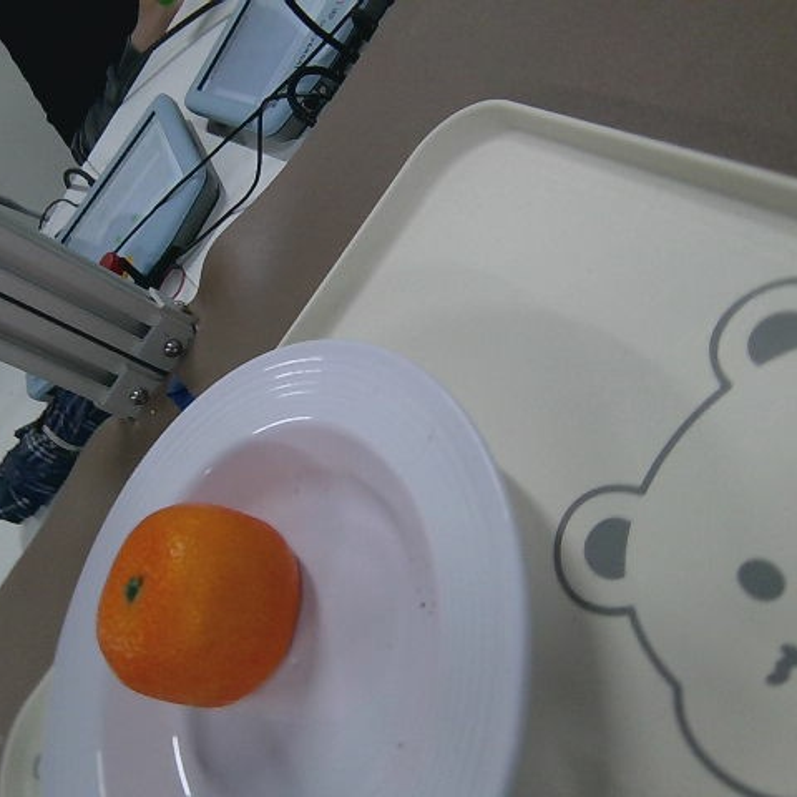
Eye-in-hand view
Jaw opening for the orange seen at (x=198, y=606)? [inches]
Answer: 2.6
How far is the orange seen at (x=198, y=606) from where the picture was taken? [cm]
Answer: 24.7
